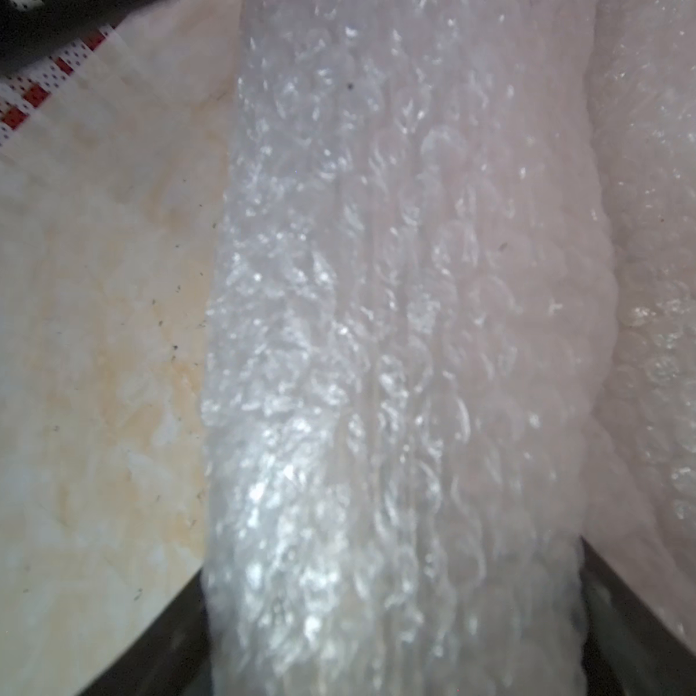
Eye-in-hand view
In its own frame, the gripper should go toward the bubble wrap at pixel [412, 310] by 2 millimetres to the right and 65 millimetres up.
